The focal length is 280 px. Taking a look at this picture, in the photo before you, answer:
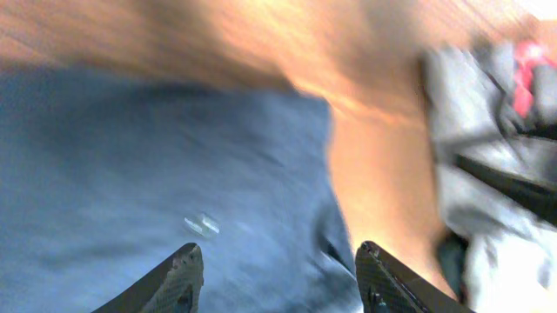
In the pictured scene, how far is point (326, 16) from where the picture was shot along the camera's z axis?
33.1 centimetres

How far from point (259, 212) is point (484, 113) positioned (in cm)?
41.7

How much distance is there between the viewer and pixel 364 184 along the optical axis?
355 millimetres

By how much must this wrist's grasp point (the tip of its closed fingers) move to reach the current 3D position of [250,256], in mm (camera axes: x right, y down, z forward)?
(-28, 62, 174)

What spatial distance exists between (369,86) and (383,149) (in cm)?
8.6

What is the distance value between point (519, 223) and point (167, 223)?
1.658 ft

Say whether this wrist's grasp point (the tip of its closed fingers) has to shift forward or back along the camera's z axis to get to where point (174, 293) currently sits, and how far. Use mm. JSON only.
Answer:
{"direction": "back", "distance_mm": 22}

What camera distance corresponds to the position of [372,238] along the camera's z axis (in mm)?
361

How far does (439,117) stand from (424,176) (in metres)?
0.096

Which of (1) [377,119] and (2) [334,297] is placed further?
(1) [377,119]

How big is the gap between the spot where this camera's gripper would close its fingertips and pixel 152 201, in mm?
166

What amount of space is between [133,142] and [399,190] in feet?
1.093

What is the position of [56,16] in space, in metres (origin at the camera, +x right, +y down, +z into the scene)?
(-0.158, -0.099, 0.197)

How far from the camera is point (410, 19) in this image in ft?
1.375

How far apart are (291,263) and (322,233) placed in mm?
49

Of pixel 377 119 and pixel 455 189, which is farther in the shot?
pixel 455 189

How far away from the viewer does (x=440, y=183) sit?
0.443 meters

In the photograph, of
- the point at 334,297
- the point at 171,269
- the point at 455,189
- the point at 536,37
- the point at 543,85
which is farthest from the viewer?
the point at 536,37

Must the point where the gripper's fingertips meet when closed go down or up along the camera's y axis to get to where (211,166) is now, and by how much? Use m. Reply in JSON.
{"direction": "up", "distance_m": 0.025}

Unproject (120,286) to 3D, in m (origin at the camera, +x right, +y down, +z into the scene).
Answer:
(-0.122, 0.099, 0.212)

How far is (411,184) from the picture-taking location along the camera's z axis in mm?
407

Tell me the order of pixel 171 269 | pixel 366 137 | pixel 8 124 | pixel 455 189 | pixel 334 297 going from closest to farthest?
pixel 171 269
pixel 8 124
pixel 334 297
pixel 366 137
pixel 455 189

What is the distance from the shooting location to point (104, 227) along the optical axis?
20.9 cm

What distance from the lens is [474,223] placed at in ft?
1.422

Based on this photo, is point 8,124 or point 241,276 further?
point 241,276

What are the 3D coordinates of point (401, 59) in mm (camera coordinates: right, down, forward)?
(174, -140, 405)

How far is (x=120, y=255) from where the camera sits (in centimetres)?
21.3
